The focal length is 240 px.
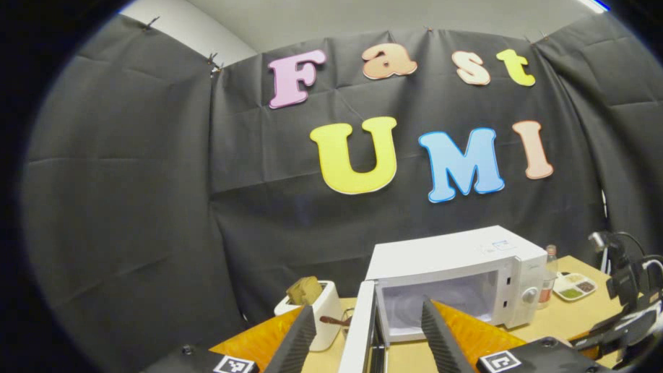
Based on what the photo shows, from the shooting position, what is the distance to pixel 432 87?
3.043ft

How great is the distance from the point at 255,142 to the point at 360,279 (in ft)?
2.668

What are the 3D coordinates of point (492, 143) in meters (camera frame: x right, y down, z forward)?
(0.710, -0.238, 0.838)

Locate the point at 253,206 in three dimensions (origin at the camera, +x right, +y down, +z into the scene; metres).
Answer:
(-0.331, 0.090, 0.935)

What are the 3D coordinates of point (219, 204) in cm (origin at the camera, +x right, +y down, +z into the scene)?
(-50.2, 8.0, 94.5)

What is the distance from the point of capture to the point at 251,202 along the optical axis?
93.8 centimetres

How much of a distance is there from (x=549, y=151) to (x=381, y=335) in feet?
3.975

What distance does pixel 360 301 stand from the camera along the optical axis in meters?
0.396

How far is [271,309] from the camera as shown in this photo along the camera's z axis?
904 mm

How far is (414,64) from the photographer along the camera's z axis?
0.962 meters

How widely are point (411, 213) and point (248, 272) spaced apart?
764 millimetres

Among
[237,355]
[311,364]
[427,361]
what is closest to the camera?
[237,355]

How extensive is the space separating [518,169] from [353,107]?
83.4 centimetres

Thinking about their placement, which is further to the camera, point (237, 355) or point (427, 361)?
point (427, 361)

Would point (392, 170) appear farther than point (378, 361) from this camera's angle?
Yes

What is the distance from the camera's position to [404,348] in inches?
18.09

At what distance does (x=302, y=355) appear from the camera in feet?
0.316

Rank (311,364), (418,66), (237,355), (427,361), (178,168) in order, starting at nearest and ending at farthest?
1. (237,355)
2. (427,361)
3. (311,364)
4. (178,168)
5. (418,66)

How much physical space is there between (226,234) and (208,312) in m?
0.400

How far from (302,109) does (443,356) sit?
3.535 feet

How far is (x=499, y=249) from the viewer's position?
0.441 m

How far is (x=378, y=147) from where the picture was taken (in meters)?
0.921
